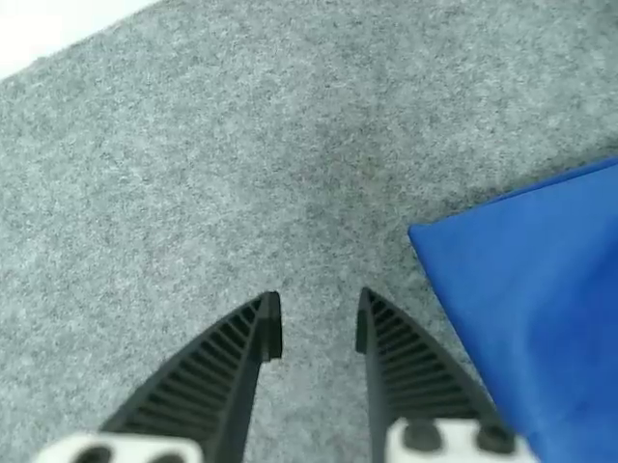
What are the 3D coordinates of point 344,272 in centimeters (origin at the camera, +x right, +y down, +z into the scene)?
(2.0, 2.1, 23.5)

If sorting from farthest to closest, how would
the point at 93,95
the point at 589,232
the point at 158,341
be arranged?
the point at 93,95 > the point at 158,341 > the point at 589,232

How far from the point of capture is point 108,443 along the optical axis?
0.072 metres

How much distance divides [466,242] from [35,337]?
0.236 m

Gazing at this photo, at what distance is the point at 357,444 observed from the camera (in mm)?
218

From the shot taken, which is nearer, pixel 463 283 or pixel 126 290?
pixel 463 283

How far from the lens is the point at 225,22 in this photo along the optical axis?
0.271m

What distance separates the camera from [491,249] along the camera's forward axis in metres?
0.206

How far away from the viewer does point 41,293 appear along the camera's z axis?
0.248 m

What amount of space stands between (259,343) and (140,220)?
16.2 centimetres

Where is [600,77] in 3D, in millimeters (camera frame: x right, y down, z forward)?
(163, -87, 243)

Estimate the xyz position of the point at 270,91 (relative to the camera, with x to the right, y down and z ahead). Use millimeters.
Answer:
(-21, -84, 260)

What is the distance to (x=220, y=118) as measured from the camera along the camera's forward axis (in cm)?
25.9

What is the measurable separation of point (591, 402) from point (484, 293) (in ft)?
0.200

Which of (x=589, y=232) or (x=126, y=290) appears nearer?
(x=589, y=232)

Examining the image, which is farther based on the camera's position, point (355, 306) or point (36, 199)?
point (36, 199)

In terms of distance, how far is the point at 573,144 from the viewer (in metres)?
0.238

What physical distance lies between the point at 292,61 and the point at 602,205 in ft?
0.597

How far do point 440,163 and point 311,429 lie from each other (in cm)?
15.7

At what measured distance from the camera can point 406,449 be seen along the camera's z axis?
7.3cm

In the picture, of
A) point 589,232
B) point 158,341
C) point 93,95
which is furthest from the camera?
point 93,95

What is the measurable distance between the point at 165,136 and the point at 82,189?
58 mm

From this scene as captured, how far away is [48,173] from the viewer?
0.859 feet
